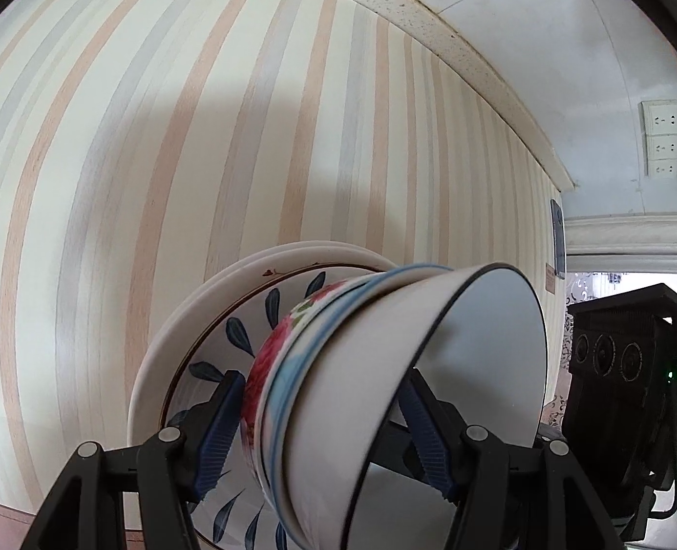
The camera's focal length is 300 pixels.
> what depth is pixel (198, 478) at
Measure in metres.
0.056
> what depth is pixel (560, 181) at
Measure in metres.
0.518
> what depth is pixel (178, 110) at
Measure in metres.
0.142
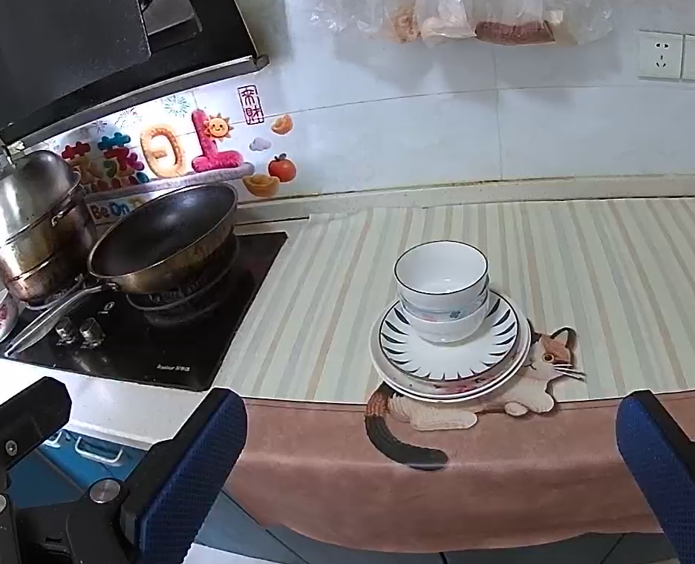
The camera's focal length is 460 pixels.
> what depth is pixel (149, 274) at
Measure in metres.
0.672
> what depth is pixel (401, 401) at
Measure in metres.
0.556
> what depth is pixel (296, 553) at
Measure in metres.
0.892
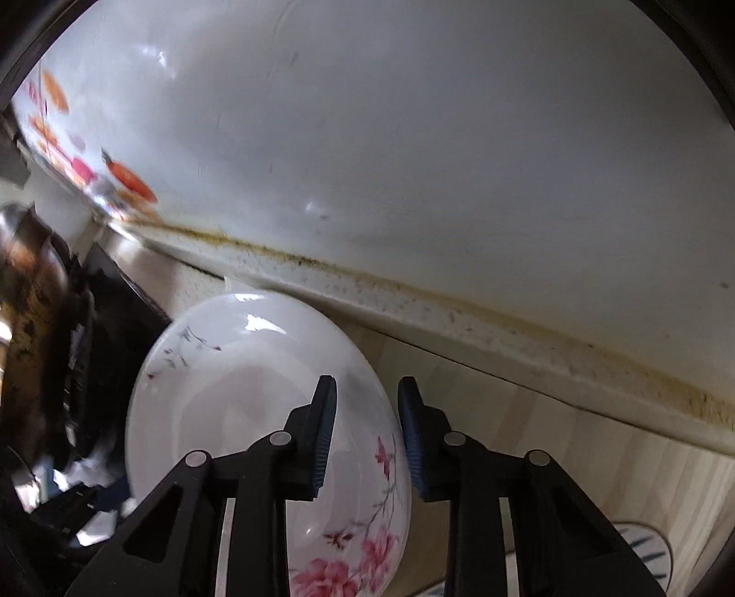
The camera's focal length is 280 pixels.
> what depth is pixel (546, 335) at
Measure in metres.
0.086
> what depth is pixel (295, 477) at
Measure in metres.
0.066
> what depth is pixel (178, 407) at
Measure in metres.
0.154
